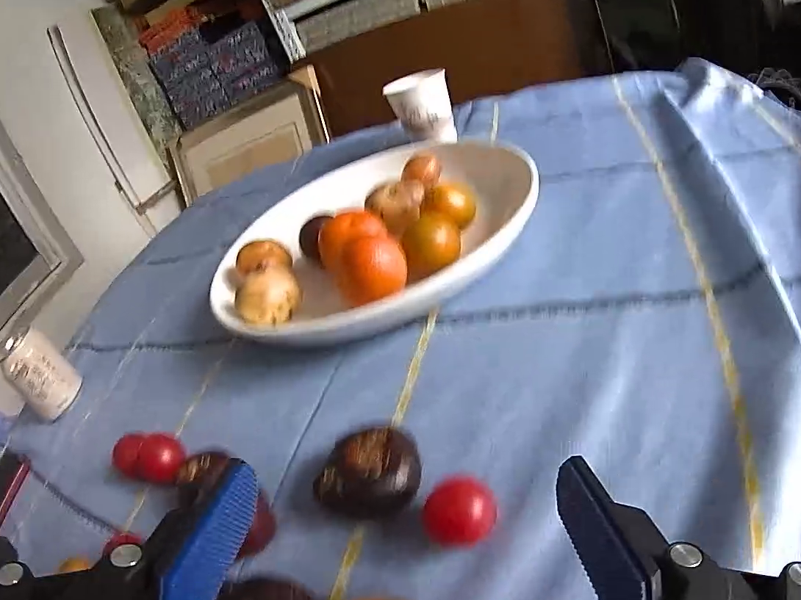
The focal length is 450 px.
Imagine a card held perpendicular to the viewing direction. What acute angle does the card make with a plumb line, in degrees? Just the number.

34

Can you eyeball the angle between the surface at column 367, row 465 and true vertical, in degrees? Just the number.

82

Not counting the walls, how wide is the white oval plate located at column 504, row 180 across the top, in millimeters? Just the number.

245

